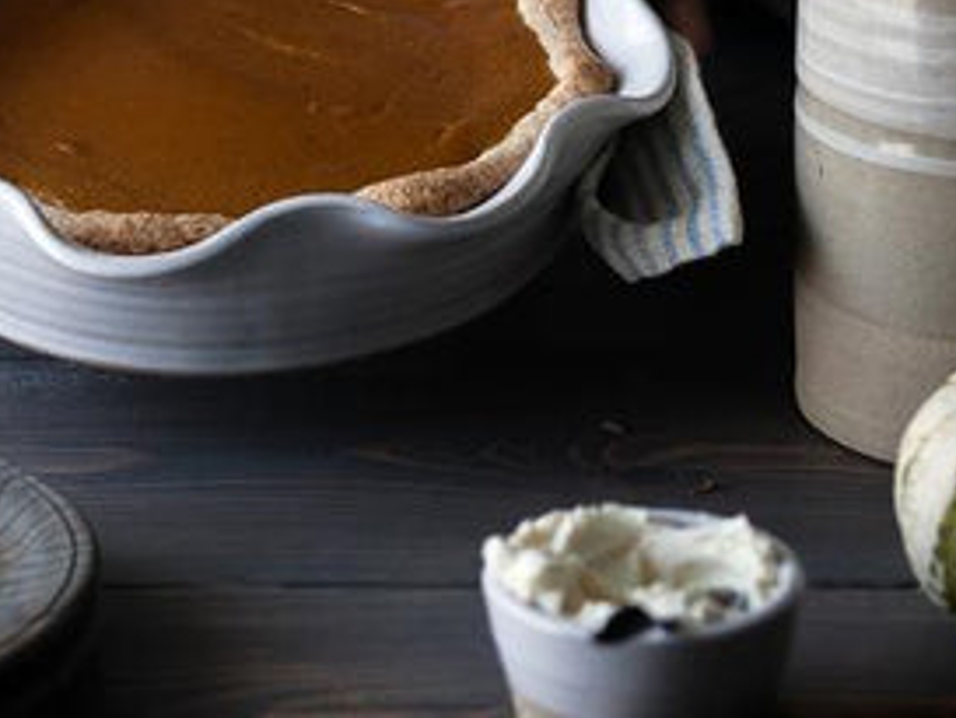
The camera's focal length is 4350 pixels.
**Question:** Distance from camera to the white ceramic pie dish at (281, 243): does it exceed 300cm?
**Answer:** no

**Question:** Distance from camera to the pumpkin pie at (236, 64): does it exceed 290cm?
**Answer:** no

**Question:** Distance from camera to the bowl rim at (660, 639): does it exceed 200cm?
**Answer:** no

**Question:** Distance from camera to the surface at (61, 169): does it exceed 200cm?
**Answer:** no

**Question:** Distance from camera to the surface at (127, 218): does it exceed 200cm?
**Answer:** no

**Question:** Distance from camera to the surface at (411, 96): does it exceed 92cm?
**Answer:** yes

